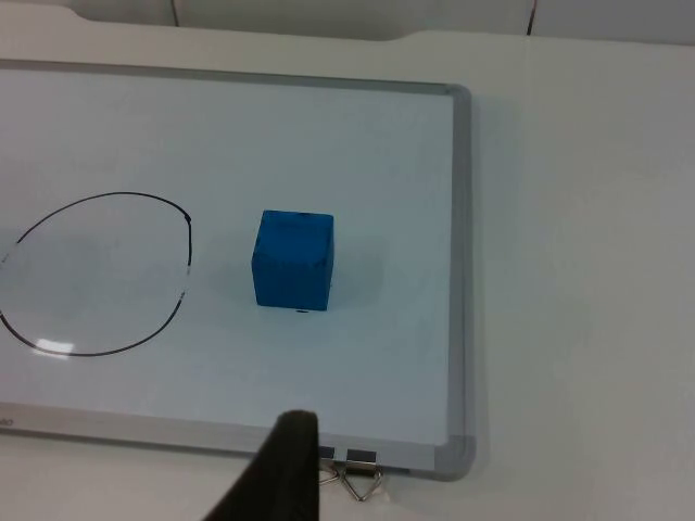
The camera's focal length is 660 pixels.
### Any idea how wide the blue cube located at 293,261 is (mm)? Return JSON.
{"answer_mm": 54}

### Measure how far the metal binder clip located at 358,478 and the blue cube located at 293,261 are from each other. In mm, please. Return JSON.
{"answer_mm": 140}

